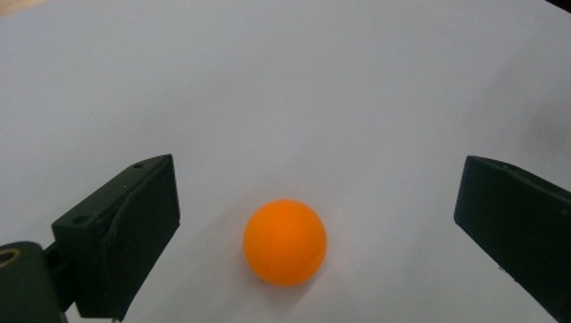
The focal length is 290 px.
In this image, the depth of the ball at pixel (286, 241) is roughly 5 in.
